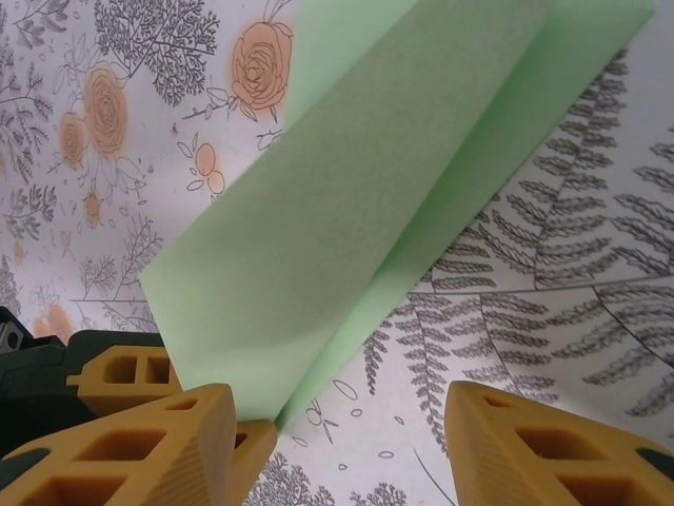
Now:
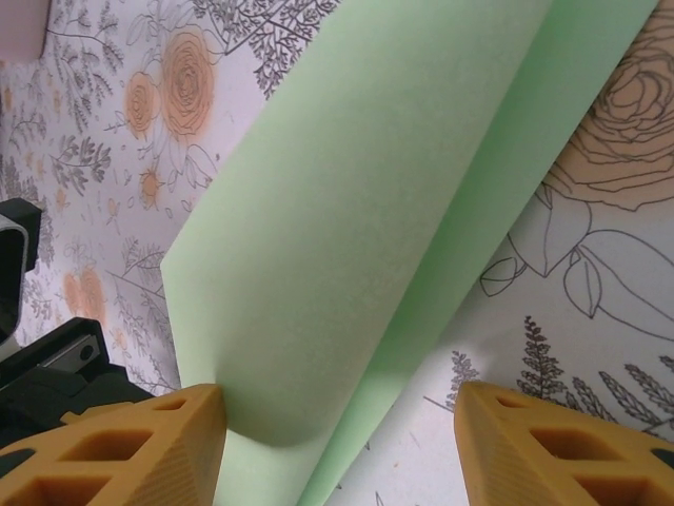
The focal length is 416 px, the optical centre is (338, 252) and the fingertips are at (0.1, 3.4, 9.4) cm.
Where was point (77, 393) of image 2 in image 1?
[62, 359]
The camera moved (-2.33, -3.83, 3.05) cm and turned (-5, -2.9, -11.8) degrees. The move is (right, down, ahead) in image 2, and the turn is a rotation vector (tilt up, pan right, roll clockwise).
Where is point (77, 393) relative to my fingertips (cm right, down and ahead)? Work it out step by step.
Match in image 1: (62, 359)
Lens distortion: small
With the camera's turn undone = (62, 359) rotated by (5, 2.9, 11.8) degrees = (83, 265)
Parallax in y = 265 − 393 = -128 px
Pixels from centre = 265 − 252 = 13 px
Depth = (focal length × move down − pixels from centre × move ahead) ÷ parallax = (416 × (-3.83) − 13 × 3.05) ÷ (-128) = (-1593.28 − 39.65) ÷ (-128) = -1632.93 ÷ (-128) = 12.8 cm
Right of the camera ≈ -8.2 cm
Down from the camera ≈ 4.4 cm
Offset = (right, down, depth) − fingertips = (-8.2, 4.4, 12.8) − (0.1, 3.4, 9.4) = (-8.3, 1.0, 3.4) cm
Between the fingers? no
